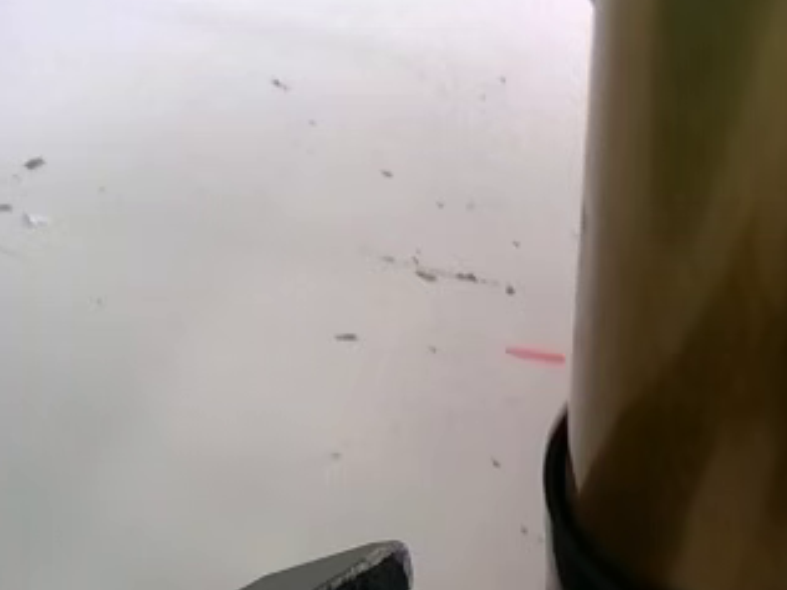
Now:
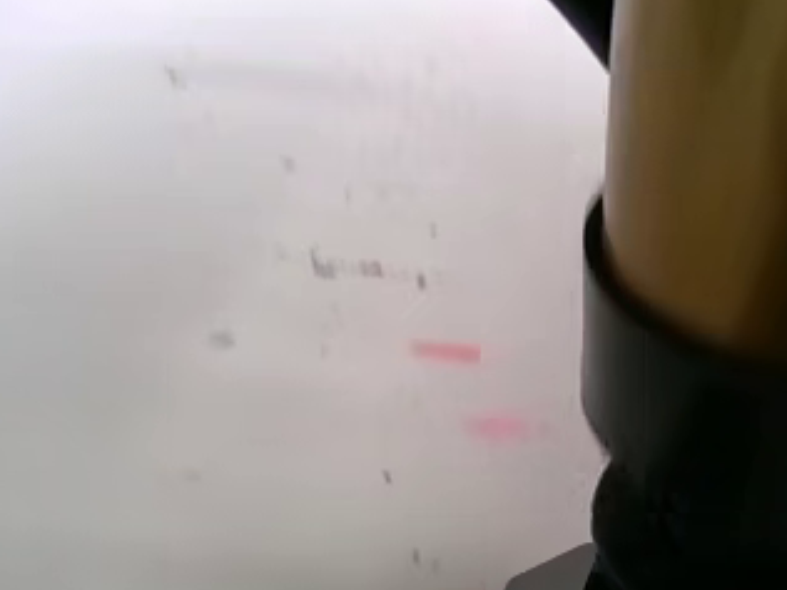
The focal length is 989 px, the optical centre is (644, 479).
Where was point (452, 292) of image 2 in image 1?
[536, 300]
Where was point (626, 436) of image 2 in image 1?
on the gripper
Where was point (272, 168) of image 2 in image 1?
[374, 176]
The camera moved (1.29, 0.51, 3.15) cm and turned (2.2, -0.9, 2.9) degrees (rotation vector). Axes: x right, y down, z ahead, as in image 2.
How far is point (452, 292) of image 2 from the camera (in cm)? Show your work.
In image 1: (536, 300)
Lens distortion: small
With the camera's turn undone = (536, 300) rotated by (-2.2, 0.9, -2.9) degrees = (544, 344)
Shift in x = 544 - 452 = 92 px
Pixels from centre = 544 - 644 = -100 px
Depth = (focal length · move right - pixels from centre · move ahead) / shift = (989 · 1.29 - (-100) · 3.15) / 92 = (1275.81 - (-315)) / 92 = 1590.81 / 92 = 17.3 cm
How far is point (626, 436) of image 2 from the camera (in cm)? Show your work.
In image 1: it moves with the camera, so can't triangulate
Depth ≈ 7.0 cm
